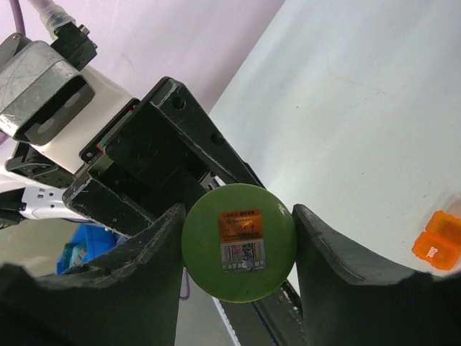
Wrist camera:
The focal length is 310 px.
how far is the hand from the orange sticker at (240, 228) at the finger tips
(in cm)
2.3 cm

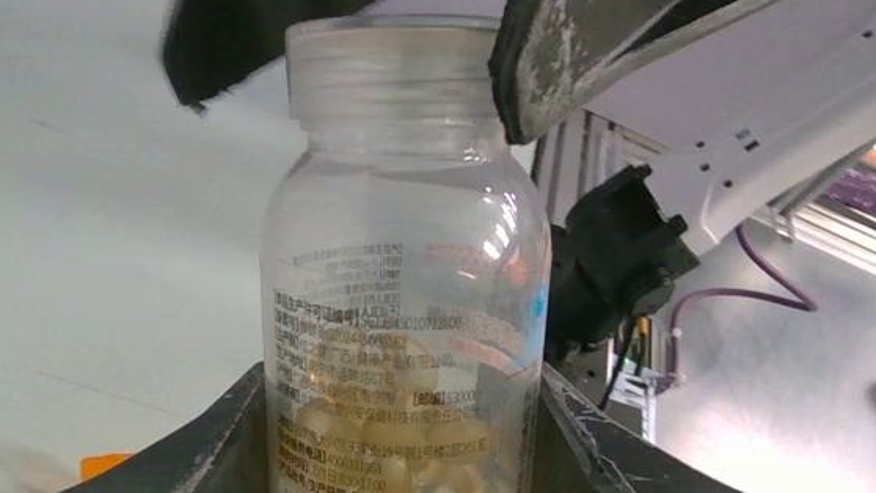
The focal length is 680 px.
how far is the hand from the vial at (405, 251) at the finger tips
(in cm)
5.7 cm

